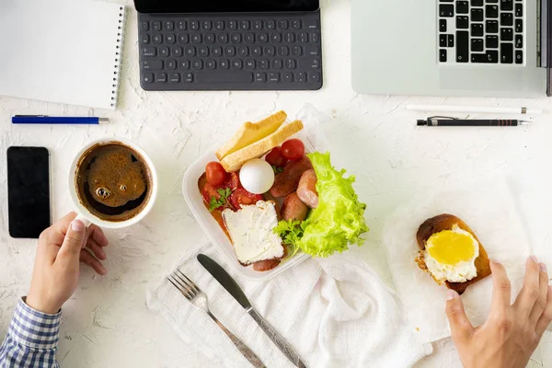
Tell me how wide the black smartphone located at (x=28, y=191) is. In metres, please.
0.06 m
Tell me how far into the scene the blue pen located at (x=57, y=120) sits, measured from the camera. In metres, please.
1.05 m
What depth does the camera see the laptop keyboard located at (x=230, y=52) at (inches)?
42 in
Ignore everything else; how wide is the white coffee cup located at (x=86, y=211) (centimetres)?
12 cm
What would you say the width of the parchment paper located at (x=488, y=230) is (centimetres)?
20 cm
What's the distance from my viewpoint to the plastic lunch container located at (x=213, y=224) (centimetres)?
105 cm
